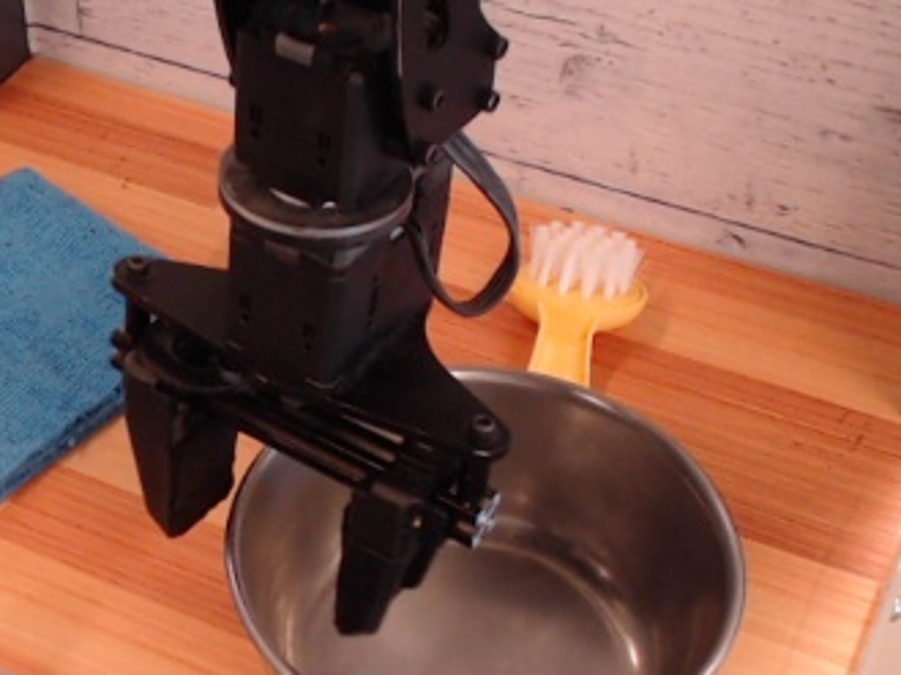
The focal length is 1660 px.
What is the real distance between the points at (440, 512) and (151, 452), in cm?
7.8
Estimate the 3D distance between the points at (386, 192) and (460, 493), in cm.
6.9
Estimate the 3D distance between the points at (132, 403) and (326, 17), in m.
0.11
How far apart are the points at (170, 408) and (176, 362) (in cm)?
1.1
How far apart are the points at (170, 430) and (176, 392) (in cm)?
1.0
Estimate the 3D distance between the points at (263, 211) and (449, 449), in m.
0.07
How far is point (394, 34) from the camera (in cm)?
29.6
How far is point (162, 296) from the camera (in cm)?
37.8
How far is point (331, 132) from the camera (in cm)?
31.4
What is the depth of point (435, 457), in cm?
35.5
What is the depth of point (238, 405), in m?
0.38
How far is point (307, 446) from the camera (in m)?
0.37
